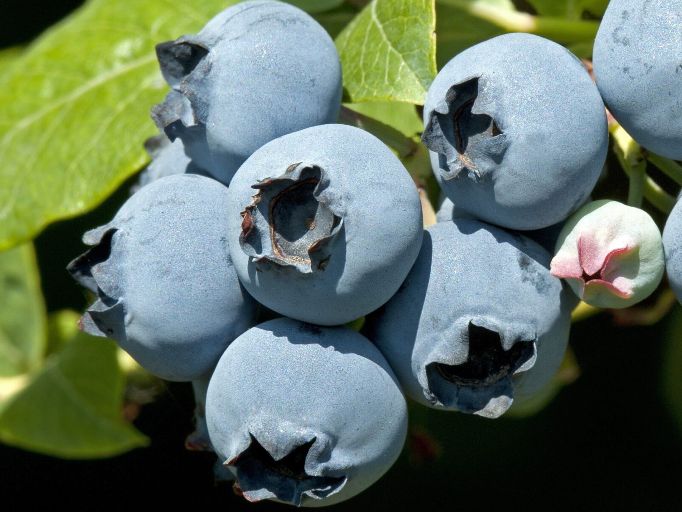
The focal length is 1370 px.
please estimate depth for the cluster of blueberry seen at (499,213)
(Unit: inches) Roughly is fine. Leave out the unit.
4
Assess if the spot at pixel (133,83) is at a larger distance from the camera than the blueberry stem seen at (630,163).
yes
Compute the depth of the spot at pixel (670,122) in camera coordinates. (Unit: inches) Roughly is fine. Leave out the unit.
4
